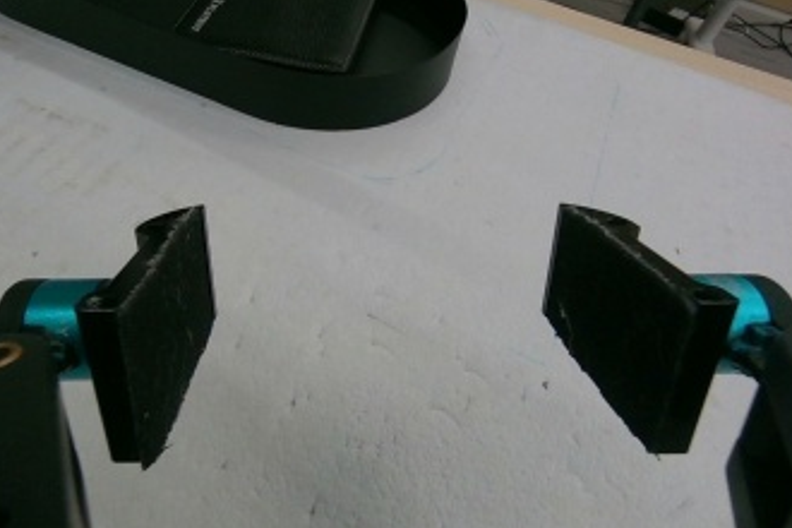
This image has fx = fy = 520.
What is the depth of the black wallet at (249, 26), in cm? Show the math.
True span: about 9.6 cm
Opposite edges: (178, 26), (366, 26)
Apparent span = 366 - 178 = 188 px
Distance = focal length * true span / apparent span = 520 * 9.6 / 188 = 26.6 cm
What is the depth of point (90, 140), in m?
0.228
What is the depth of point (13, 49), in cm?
26.3
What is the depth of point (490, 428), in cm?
16.7
